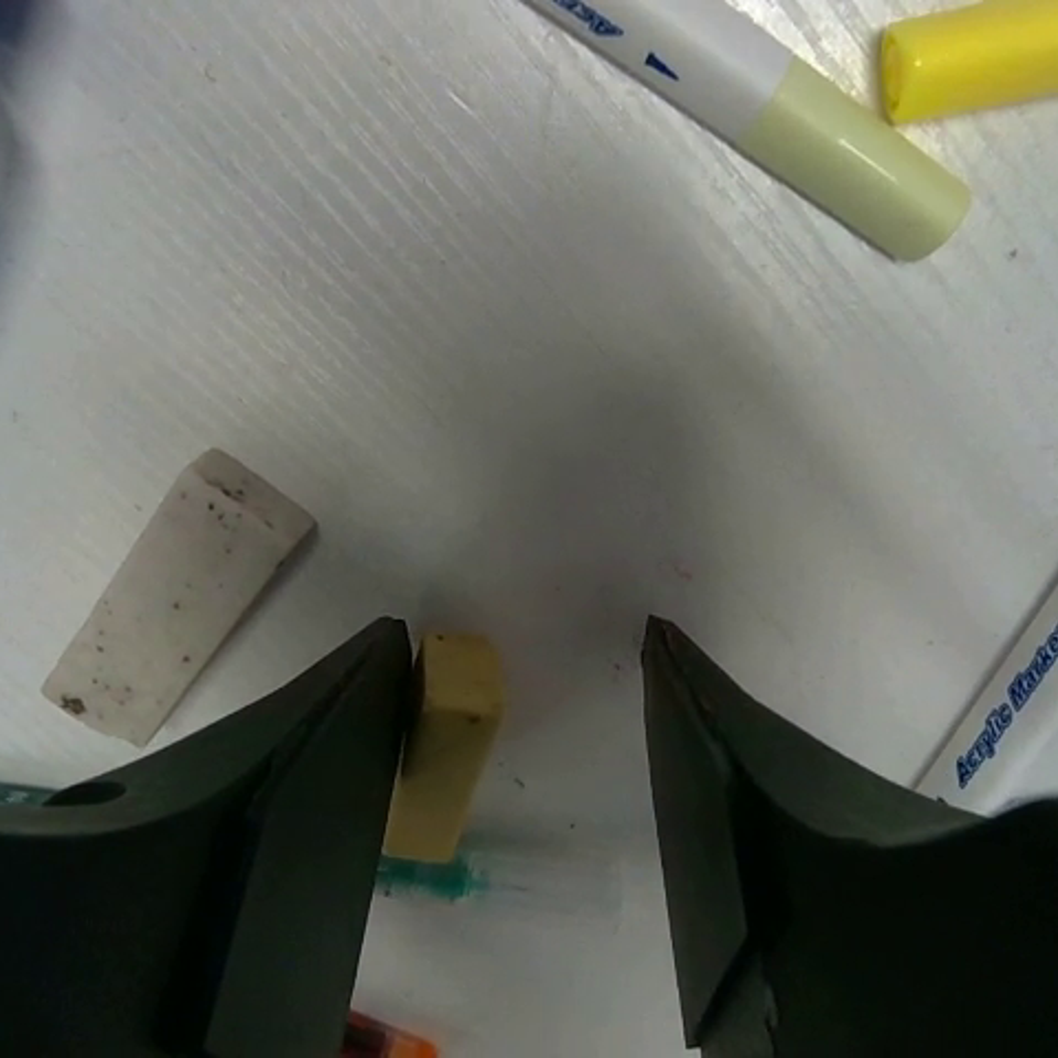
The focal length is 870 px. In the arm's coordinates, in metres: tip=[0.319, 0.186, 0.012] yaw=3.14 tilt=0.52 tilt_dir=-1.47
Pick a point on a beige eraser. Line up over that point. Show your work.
Beige eraser: at (459, 666)
Going straight down, the gripper lands at: (524, 638)
Error right in the image ≈ -0.009 m
Error up in the image ≈ -0.001 m
Image right, in the arm's axes = (cos(yaw), sin(yaw)) = (cos(3.14), sin(3.14)) = (-1.000, 0.002)
Image up, in the arm's axes = (-sin(yaw), cos(yaw)) = (-0.002, -1.000)
Move = error right × image right + error up × image up = -0.009 × (-1.000, 0.002) + (-0.001) × (-0.002, -1.000) = (0.009, 0.001) m
Target = tip + move = (0.319, 0.186) + (0.009, 0.001) = (0.328, 0.187) m
Distance to move = √(0.009² + 0.001²) = 0.009 m
Lined up to begin with (within 0.02 m)? 0.009 < 0.02, so yes
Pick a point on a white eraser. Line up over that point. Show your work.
White eraser: at (223, 530)
Going straight down, the gripper lands at: (524, 638)
Error right in the image ≈ -0.047 m
Error up in the image ≈ 0.021 m
Image right, in the arm's axes = (cos(yaw), sin(yaw)) = (cos(3.14), sin(3.14)) = (-1.000, 0.002)
Image up, in the arm's axes = (-sin(yaw), cos(yaw)) = (-0.002, -1.000)
Move = error right × image right + error up × image up = -0.047 × (-1.000, 0.002) + 0.021 × (-0.002, -1.000) = (0.047, -0.021) m
Target = tip + move = (0.319, 0.186) + (0.047, -0.021) = (0.366, 0.165) m
Distance to move = √(0.047² + (-0.021)²) = 0.051 m
Lined up to begin with (within 0.02 m)? 0.051 ≥ 0.02, so no
